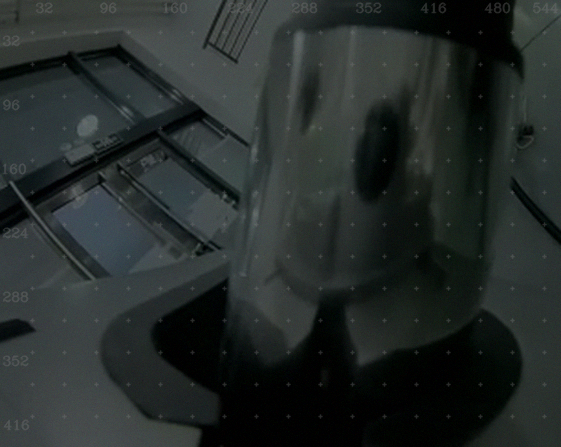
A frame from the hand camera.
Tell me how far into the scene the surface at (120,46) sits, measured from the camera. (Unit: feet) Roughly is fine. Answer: 12
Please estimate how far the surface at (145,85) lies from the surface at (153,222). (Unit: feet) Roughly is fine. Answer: 8
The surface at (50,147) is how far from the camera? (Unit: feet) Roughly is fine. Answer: 8
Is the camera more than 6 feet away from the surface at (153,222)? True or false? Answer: True.
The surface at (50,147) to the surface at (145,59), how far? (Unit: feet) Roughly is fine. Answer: 7
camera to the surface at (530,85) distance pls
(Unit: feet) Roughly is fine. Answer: 4
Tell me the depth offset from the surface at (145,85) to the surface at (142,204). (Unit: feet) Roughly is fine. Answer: -4
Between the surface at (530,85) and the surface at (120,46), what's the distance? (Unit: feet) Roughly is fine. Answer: 18
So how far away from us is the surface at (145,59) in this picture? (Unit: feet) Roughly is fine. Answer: 12
